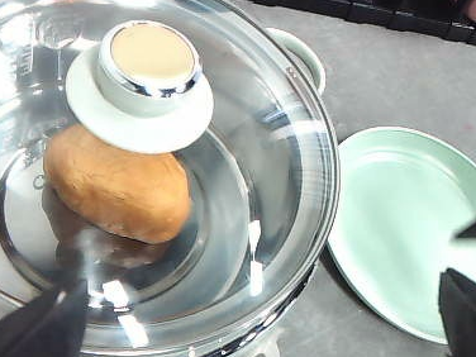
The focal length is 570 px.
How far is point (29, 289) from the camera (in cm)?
34.4
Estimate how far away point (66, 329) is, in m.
0.112
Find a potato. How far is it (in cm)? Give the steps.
Position in the image: (131, 194)
Edges: (44, 162), (189, 209)
Apparent size = sqrt((189 - 44)**2 + (209 - 162)**2) = 152 px
True size ~ 9.0 cm
Distance from the camera = focal length * true size / apparent size = 570 * 9.0 / 152 = 33.8 cm
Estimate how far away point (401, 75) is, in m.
0.640
